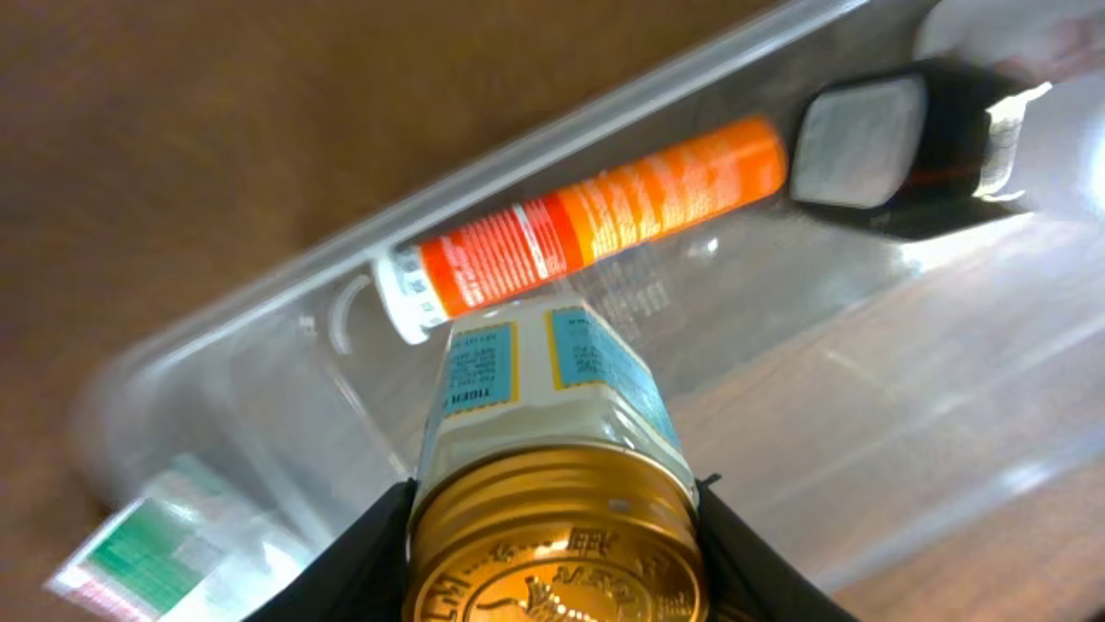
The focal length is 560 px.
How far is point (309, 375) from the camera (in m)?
0.21
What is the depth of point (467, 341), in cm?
10.1
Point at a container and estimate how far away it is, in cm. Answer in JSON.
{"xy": [872, 363], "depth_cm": 24.5}
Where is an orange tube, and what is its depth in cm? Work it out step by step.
Location: (543, 239)
Edge pixels: (385, 306), (779, 141)
Size in pixels = sqrt((779 - 385)^2 + (306 - 141)^2) = 427 px
Actual size ≈ 13.9 cm
Depth = focal length * actual size / size in pixels = 560 * 13.9 / 427 = 18.2 cm
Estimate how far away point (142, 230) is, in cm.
19.3
